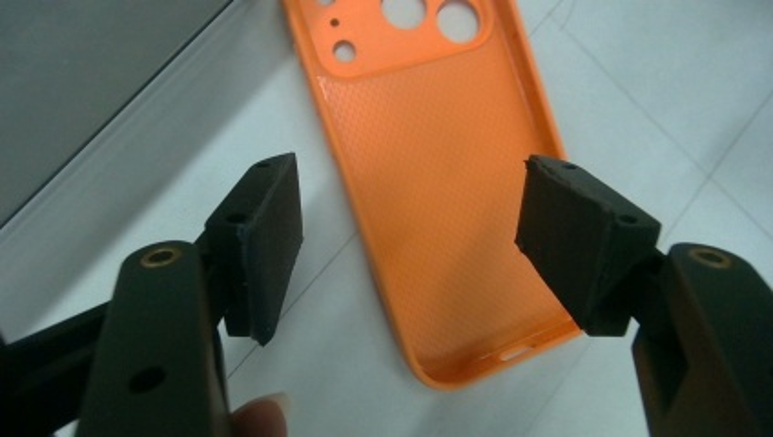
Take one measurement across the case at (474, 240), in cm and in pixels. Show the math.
True size ≈ 12.1 cm
Edge pixels: (407, 28), (514, 363)
Size in the image = √((514 − 407)² + (363 − 28)²) = 352 px
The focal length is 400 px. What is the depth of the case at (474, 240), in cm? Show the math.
Depth = focal length × true size ÷ size in the image = 400 × 12.1 ÷ 352 = 13.8 cm
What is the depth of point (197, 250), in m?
0.076
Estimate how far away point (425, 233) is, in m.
0.134
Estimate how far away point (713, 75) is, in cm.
16.2
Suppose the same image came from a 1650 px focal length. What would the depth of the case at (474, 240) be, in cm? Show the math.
Depth = focal length × true size ÷ size in the image = 1650 × 12.1 ÷ 352 = 56.7 cm
